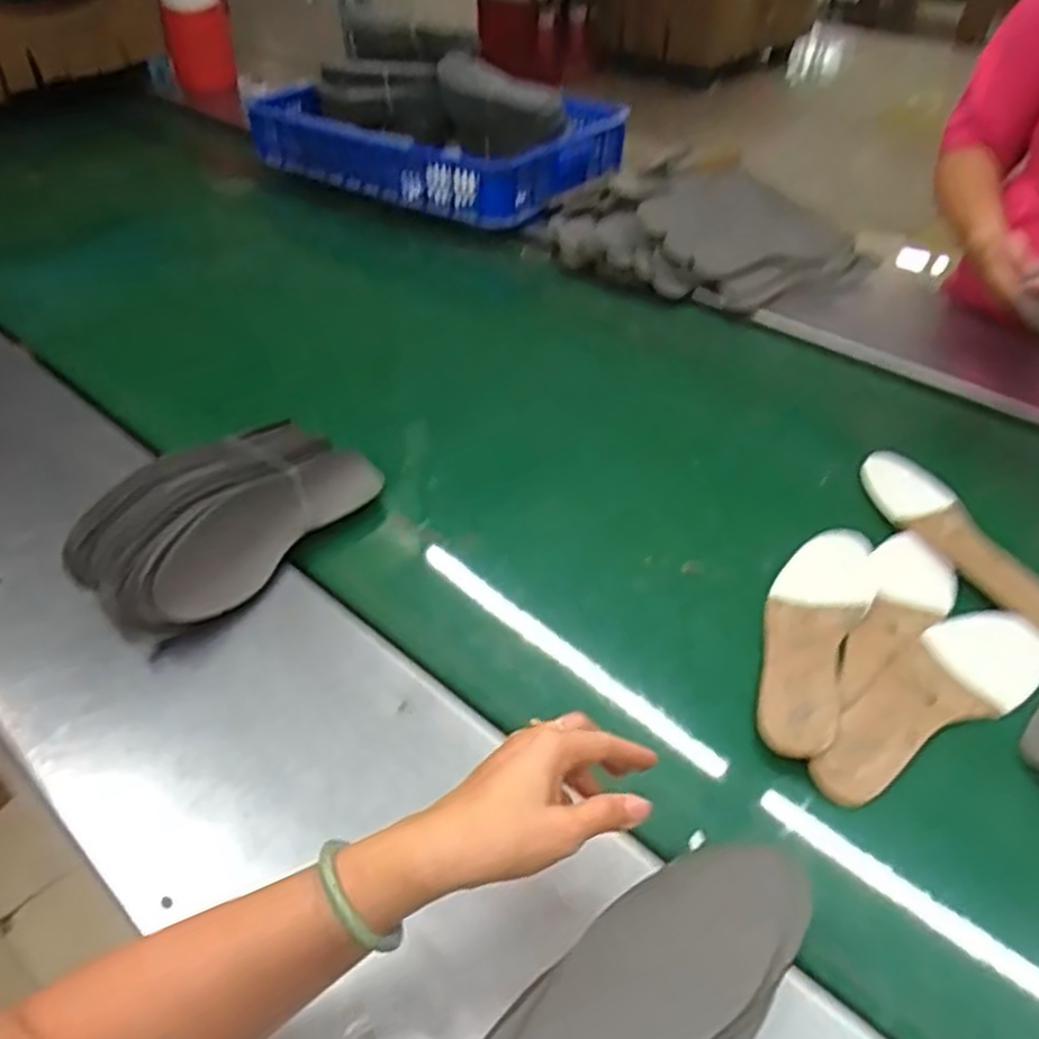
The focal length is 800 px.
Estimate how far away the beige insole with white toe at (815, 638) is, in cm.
68.3
